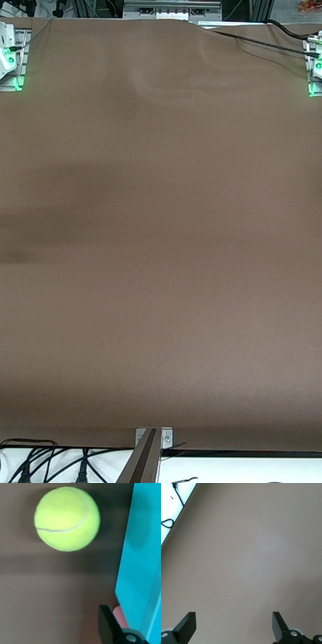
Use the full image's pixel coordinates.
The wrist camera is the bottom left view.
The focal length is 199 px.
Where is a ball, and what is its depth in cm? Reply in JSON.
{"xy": [67, 519], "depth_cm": 18.1}
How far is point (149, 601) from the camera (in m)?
0.19
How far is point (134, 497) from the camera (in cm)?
23.4
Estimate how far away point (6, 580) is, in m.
0.28
